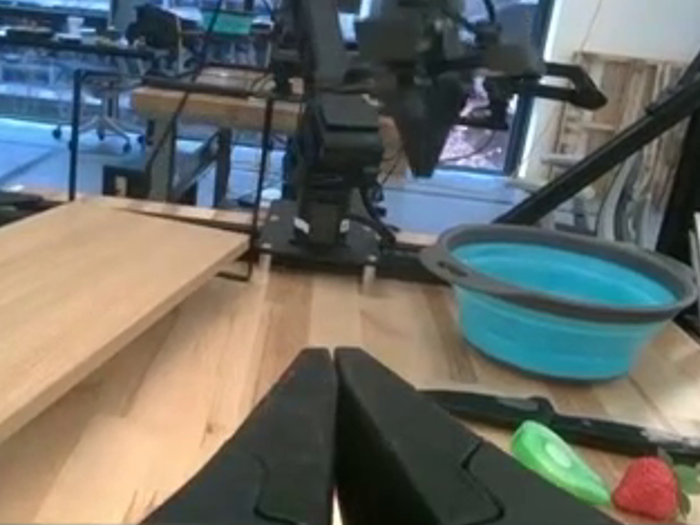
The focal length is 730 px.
Question: How much distance lies between pixel (155, 25) and pixel (229, 407), point to point, in centimeters? Leave out the unit.
Answer: 314

Question: Am I right that pixel (68, 7) is closer to the camera than pixel (215, 470), or not? Return a boolean.
Answer: false

Question: How far is pixel (336, 3) from me, looking through this camera, in centimeters? Leave out the unit.
Answer: 74

Question: Any idea how far pixel (685, 383) is from pixel (336, 3), in centimeters? Leave out the unit.
Answer: 48

Question: How far is pixel (685, 383) from where the picture was taken, in centimeters? Leave out the unit.
Answer: 63

Question: how far away is pixel (573, 360) from the camera in this shot
Measure in centimeters. Leave out the unit.
Answer: 58

Question: pixel (229, 407) or pixel (155, 25) nearer to camera
Answer: pixel (229, 407)

